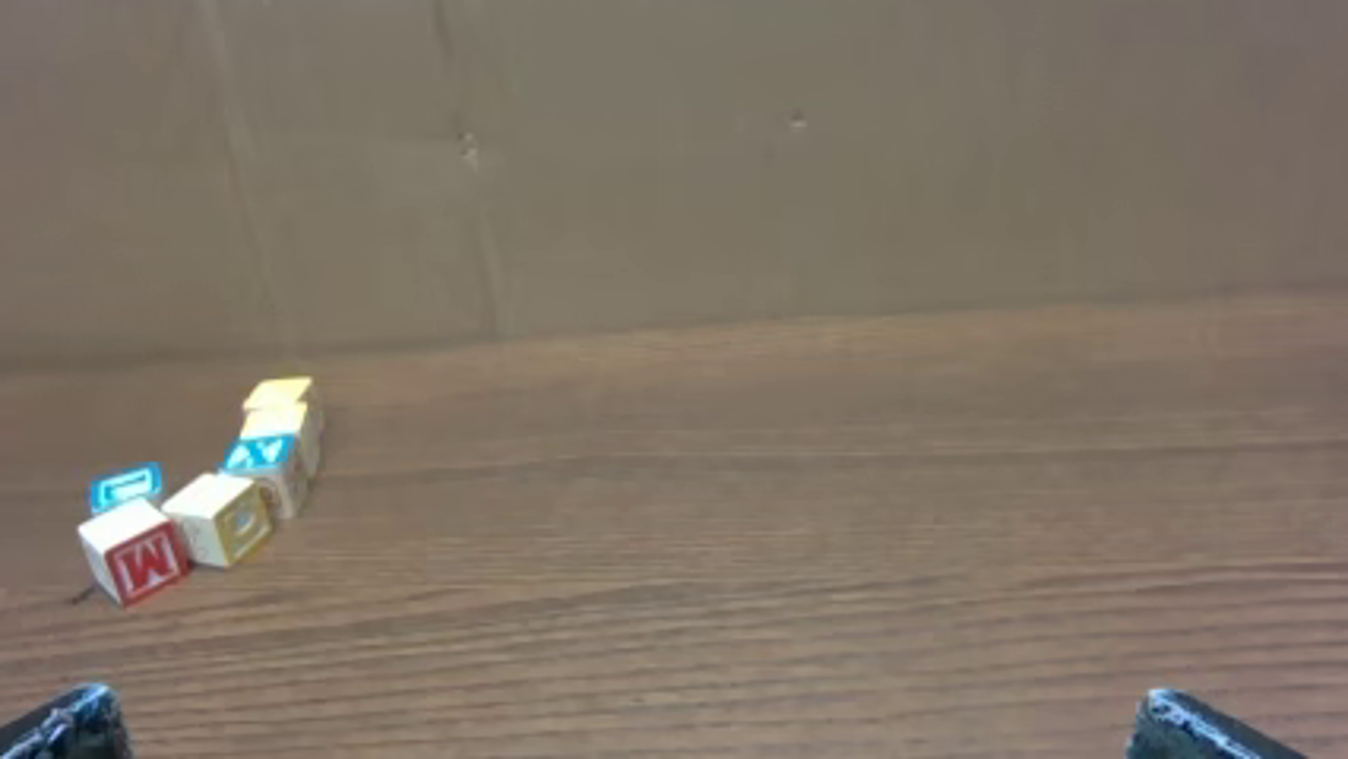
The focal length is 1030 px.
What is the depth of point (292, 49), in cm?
59.3
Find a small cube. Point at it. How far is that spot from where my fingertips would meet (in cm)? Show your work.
Where the fingertips would meet: pixel (618, 746), depth ≈ 9.5 cm
Small cube: pixel (219, 510), depth ≈ 44.7 cm
Ahead = object depth - fingertip depth = 44.7 - 9.5 = 35.2 cm
Right of the fingertips ≈ -17.5 cm
Down from the fingertips ≈ 2.7 cm
Total distance = √(ahead² + right² + down²) = √(35.2² + (-17.5)² + 2.7²) = 39.4 cm
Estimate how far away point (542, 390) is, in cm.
58.2
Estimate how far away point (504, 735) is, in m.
0.348
